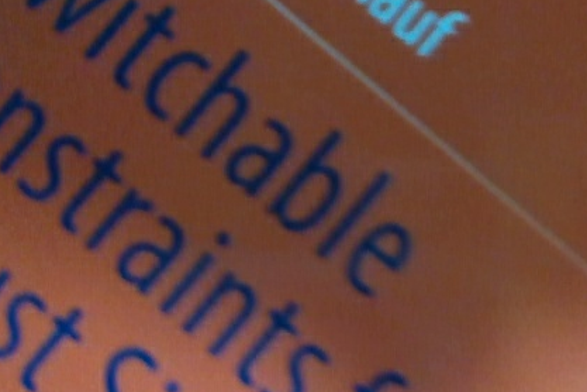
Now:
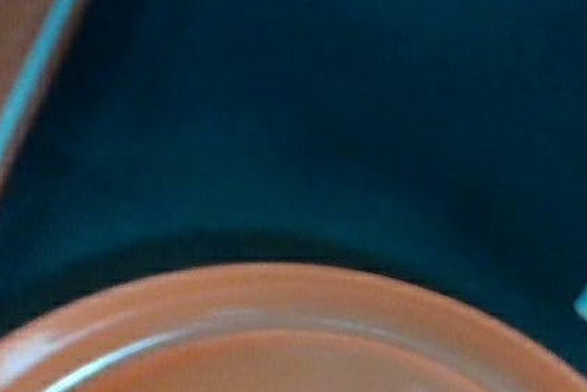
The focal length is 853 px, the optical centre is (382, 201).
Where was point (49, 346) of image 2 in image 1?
out of view
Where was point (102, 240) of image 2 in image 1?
out of view
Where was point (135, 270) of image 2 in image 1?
out of view
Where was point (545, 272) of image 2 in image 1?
out of view
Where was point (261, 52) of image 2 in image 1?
out of view
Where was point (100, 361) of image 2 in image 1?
out of view
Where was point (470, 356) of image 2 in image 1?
out of view
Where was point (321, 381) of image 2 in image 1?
out of view
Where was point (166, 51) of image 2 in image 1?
out of view
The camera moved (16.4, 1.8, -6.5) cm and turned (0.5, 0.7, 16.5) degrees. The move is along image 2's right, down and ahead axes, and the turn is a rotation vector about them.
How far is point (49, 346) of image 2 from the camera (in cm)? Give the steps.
Match in image 1: out of view, so can't triangulate
Depth ≈ 16.5 cm
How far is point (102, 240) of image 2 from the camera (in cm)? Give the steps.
Match in image 1: out of view, so can't triangulate
Depth ≈ 18.0 cm
